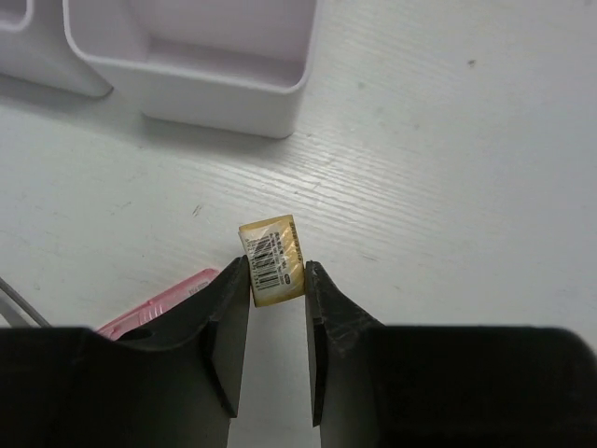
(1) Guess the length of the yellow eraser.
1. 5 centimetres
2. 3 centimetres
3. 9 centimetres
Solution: 2. 3 centimetres
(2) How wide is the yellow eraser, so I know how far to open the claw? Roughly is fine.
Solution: 2 centimetres.
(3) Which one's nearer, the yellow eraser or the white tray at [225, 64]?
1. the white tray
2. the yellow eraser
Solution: 2. the yellow eraser
